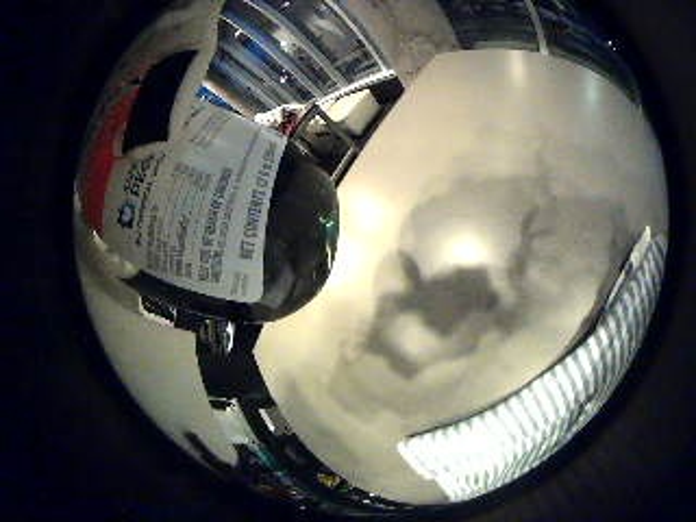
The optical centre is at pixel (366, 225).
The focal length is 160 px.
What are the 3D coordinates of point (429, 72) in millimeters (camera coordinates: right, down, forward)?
(151, -369, 315)

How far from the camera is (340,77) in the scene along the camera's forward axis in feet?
7.074

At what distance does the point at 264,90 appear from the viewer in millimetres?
3352

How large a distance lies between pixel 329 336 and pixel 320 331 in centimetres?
1.7

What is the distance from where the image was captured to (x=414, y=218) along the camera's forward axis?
0.185 metres

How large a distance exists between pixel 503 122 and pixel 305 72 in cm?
382.9

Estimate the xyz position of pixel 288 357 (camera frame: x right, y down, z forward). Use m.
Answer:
(-0.133, 0.227, 0.192)

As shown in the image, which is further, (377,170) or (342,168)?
(342,168)

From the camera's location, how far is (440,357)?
0.353ft

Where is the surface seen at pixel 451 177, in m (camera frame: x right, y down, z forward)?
(0.095, -0.047, 0.178)

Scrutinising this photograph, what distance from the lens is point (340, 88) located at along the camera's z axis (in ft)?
7.386

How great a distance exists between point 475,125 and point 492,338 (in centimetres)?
25.0

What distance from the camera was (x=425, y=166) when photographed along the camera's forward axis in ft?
0.676

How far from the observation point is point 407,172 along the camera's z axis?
0.218 meters

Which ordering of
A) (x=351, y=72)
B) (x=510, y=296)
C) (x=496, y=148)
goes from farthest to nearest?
1. (x=351, y=72)
2. (x=496, y=148)
3. (x=510, y=296)

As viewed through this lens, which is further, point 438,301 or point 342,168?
point 342,168

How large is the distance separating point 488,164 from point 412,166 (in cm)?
9.9

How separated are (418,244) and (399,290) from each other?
0.171 feet

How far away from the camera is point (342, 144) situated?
1783mm

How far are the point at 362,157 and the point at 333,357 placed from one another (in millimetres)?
315

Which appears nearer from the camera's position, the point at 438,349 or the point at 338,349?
the point at 438,349

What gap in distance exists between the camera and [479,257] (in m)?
0.129

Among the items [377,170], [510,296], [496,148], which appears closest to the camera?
[510,296]
